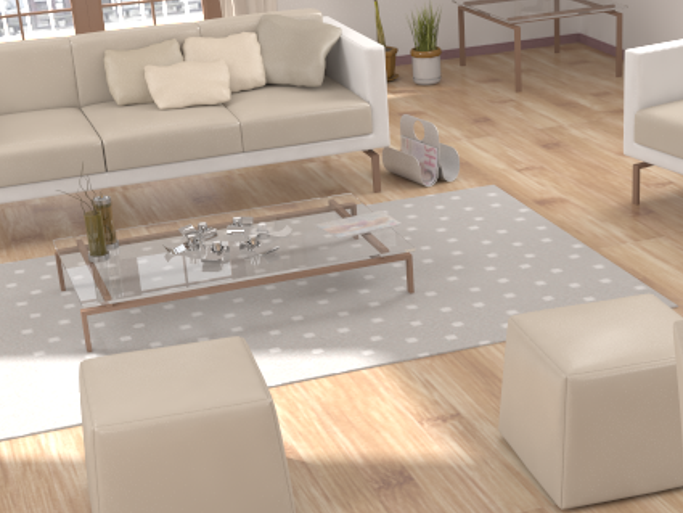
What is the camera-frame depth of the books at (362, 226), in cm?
529.2
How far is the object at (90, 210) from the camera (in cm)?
499.8
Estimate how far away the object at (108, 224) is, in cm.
515.0
